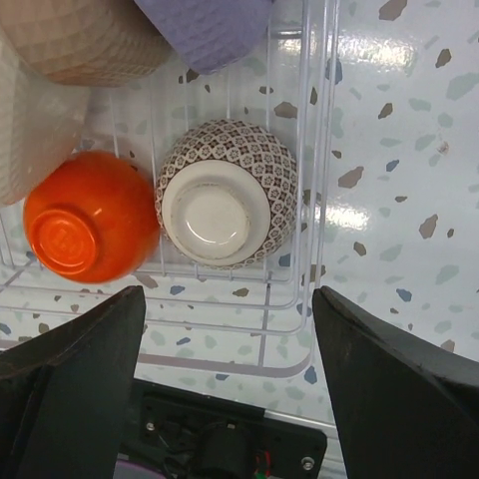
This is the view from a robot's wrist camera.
Please estimate the fingertips' distance from the speckled bowl at (228, 196). No need to be exact. -> 4 inches from the fingertips.
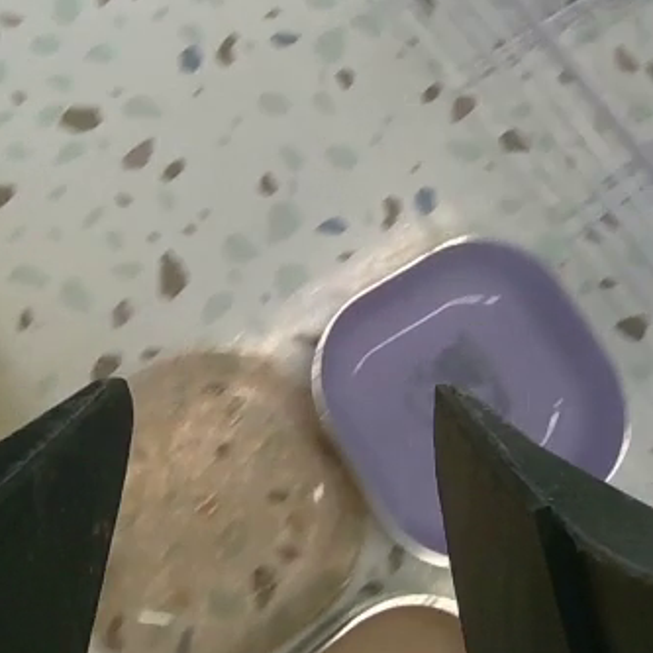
Please estimate the fingertips' distance from the tan plate at (232, 510). No need to be exact. -> 10 inches from the fingertips.
